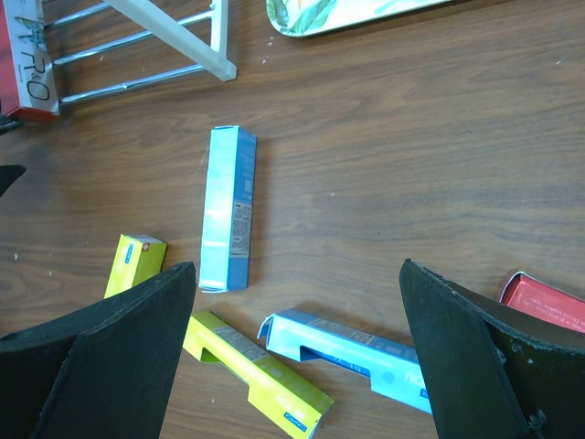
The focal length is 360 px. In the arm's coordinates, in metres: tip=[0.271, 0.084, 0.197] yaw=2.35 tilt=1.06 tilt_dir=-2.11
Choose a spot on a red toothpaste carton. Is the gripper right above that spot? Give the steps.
Red toothpaste carton: pixel (525, 294)
Spot straight below the gripper: (385, 269)
Gap right in the picture ≈ 0.098 m
Gap up in the picture ≈ -0.017 m
Picture right, in the arm's axes = (cos(yaw), sin(yaw)) = (cos(2.35), sin(2.35)) = (-0.703, 0.711)
Picture up, in the arm's axes = (-sin(yaw), cos(yaw)) = (-0.711, -0.703)
Move = gap right × picture right + gap up × picture up = 0.098 × (-0.703, 0.711) + (-0.017) × (-0.711, -0.703) = (-0.057, 0.082) m
Goal = tip + move = (0.271, 0.084) + (-0.057, 0.082) = (0.214, 0.166) m
Distance to move = √((-0.057)² + 0.082²) = 0.100 m
Lined up (within 0.02 m)? 0.100 ≥ 0.02, so no
